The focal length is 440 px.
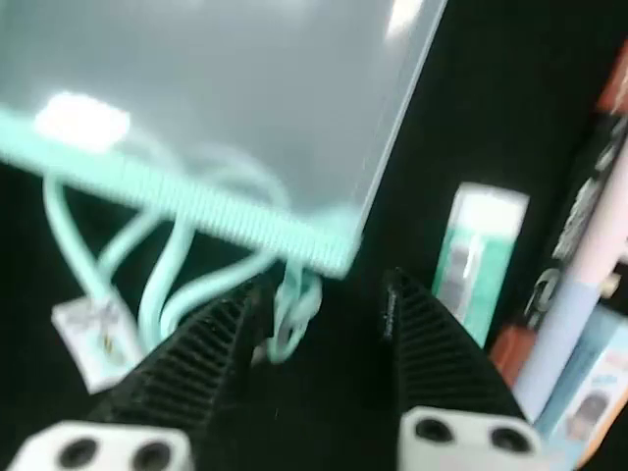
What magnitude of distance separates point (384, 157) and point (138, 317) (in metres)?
0.094

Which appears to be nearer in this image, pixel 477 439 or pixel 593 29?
pixel 477 439

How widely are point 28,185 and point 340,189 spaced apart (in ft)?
0.316

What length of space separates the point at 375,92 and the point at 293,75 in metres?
0.026

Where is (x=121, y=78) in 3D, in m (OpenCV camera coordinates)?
(-0.056, -0.045, 0.135)

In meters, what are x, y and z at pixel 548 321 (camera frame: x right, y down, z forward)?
(0.078, 0.030, 0.146)

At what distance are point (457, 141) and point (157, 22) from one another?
0.100 meters

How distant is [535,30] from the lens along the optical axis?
143 millimetres

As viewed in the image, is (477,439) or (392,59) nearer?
(477,439)

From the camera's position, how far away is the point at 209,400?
0.280 feet

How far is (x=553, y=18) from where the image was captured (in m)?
0.143

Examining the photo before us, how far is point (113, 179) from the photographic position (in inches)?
4.64

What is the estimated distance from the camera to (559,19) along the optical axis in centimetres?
14.3

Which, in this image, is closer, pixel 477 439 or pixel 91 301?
pixel 477 439

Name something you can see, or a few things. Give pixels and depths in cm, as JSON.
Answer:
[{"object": "green-white stick", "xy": [476, 259], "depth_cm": 13.2}]

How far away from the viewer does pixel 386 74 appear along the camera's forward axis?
14.1cm

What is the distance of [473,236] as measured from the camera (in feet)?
0.436

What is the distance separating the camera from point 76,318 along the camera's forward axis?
0.466 ft
